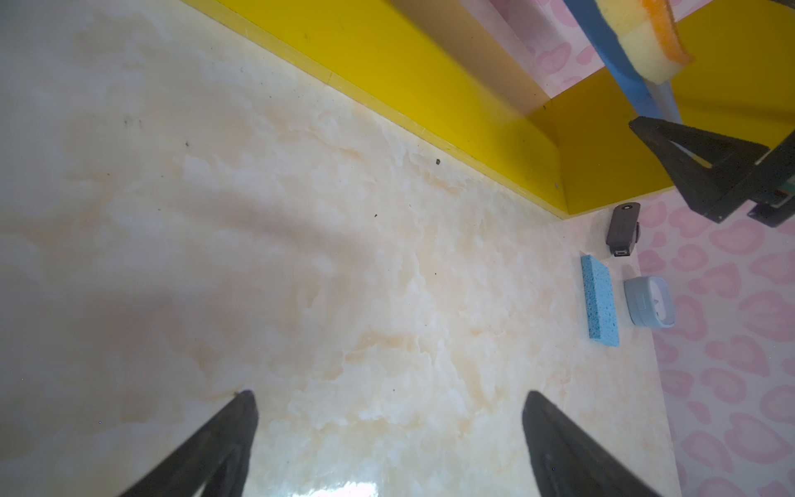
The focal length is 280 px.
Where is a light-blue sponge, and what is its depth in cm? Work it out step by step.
Pixel: (600, 302)
Edges: (595, 258), (605, 344)
Span in the image = sqrt((605 - 595)**2 + (344 - 258)**2) = 87 px
Real span ~ 12.4 cm
Depth = focal length * real span / span in the image = 280 * 12.4 / 87 = 39.9 cm
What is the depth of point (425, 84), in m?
0.267
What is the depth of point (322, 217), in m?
0.188
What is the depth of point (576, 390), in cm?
35.1
